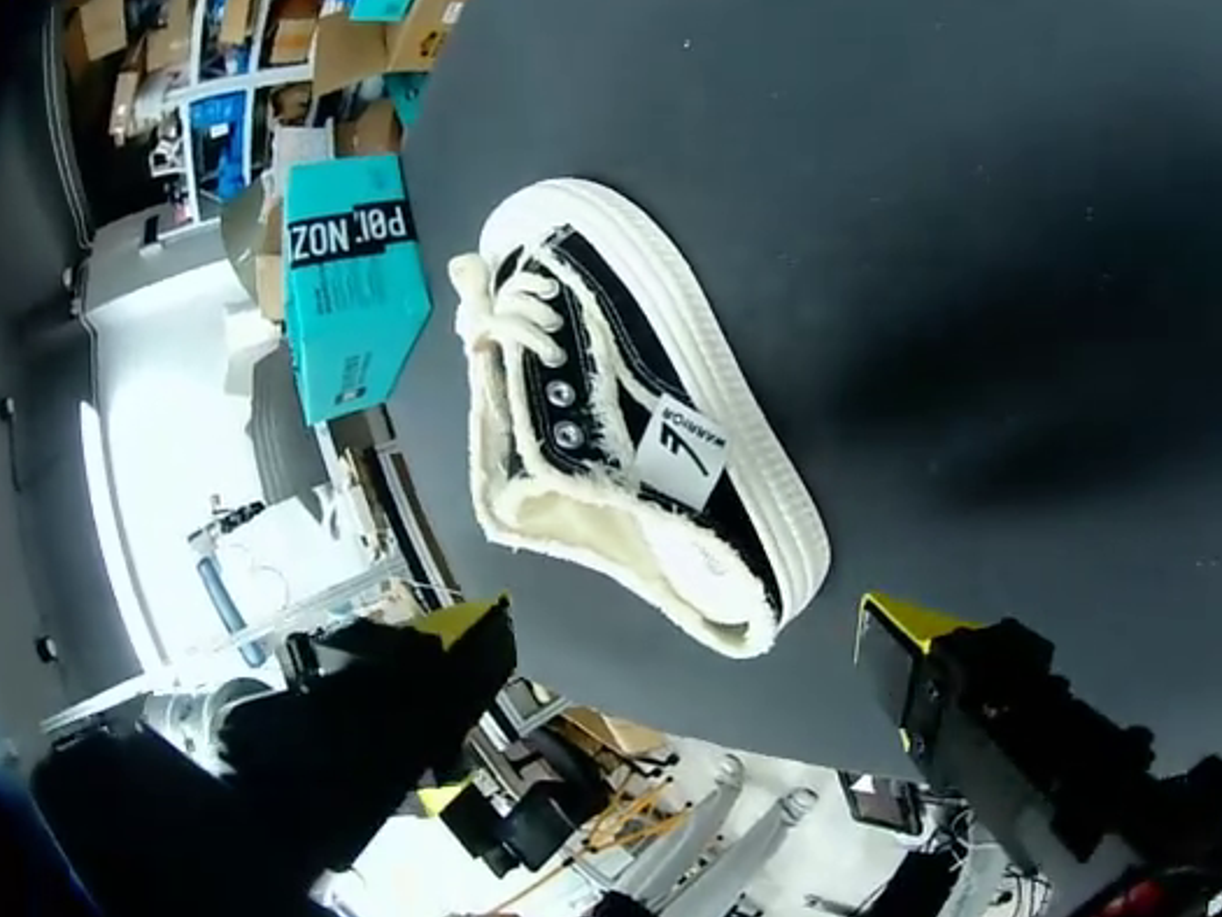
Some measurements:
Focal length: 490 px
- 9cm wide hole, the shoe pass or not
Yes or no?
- No.
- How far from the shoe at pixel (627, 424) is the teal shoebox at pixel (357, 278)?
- 39.4cm.
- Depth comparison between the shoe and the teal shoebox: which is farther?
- The teal shoebox.
